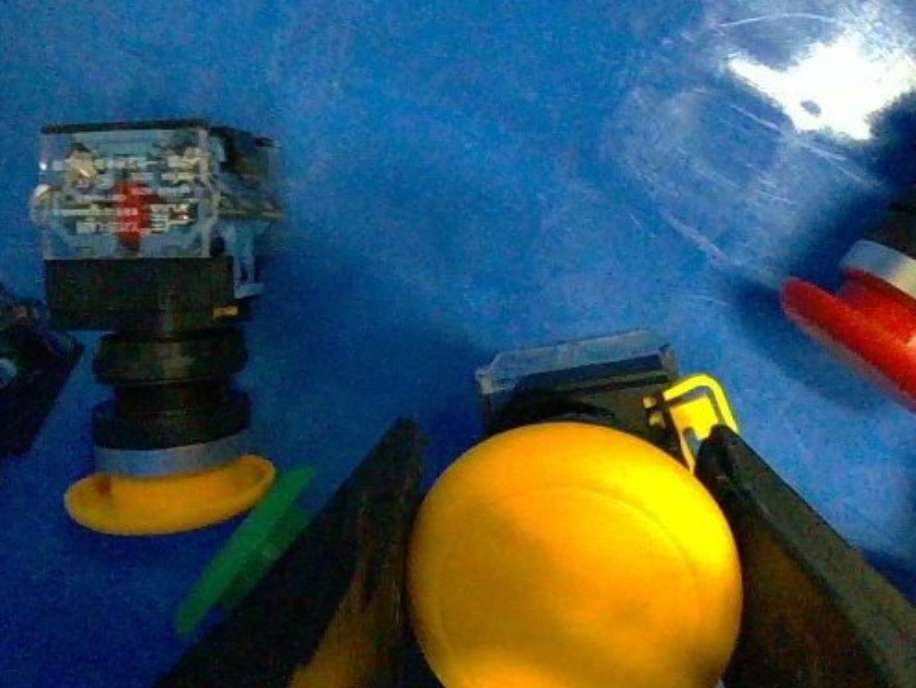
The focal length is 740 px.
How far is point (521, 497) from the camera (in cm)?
8.0
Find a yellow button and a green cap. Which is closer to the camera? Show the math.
Yellow button: at (572, 577), depth ~ 7.8 cm
Green cap: at (243, 551), depth ~ 14.4 cm
Comparison: 7.8 < 14.4
Answer: yellow button
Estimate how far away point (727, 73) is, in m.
0.142
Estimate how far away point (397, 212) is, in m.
0.156
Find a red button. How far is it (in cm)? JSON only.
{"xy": [892, 355], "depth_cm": 11.0}
